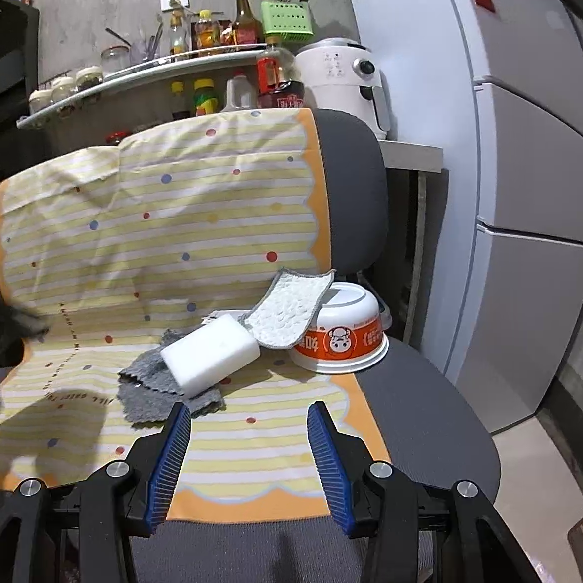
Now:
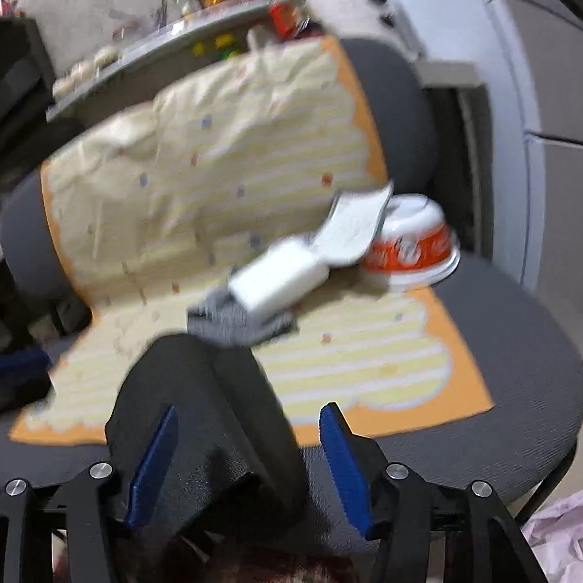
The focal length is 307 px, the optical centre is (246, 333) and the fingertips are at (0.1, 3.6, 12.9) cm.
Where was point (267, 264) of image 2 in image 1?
[202, 339]
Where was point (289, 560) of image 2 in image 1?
out of view
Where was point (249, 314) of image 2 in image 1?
[180, 387]
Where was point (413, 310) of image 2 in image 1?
[337, 399]
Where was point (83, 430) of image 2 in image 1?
[11, 476]
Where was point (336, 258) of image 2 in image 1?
[270, 340]
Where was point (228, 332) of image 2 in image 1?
[157, 401]
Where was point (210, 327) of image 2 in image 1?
[140, 393]
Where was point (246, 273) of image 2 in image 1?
[180, 344]
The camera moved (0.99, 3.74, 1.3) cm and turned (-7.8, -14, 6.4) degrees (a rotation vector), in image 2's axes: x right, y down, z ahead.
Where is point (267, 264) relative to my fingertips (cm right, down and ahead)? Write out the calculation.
Same point in image 1: (202, 339)
Lens distortion: small
Without the rotation = (202, 339) rotated by (7.8, 14, -6.4) degrees = (276, 298)
Shift in y = 298 - 264 = 34 px
Pixels from centre = 298 - 333 = -35 px
Depth = (focal length · move down - pixels from centre · move ahead) / shift = (307 · 3.74 - (-35) · 1.3) / 34 = (1148.18 - (-45.5)) / 34 = 1193.68 / 34 = 35.1 cm
Right of the camera ≈ 2.5 cm
Down from the camera ≈ -8.1 cm
Offset = (right, down, depth) - fingertips = (2.5, -8.1, 35.1) - (0.1, 3.6, 12.9) = (2.4, -11.7, 22.2) cm
Between the fingers? no
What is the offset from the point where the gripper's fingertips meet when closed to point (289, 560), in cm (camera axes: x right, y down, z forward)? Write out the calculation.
Same point in image 1: out of view, so can't triangulate
Depth ≈ 19.2 cm
Right of the camera ≈ 3.4 cm
Down from the camera ≈ 18.0 cm
Offset = (right, down, depth) - fingertips = (3.4, 18.0, 19.2) - (0.1, 3.6, 12.9) = (3.3, 14.4, 6.3) cm
Between the fingers? no
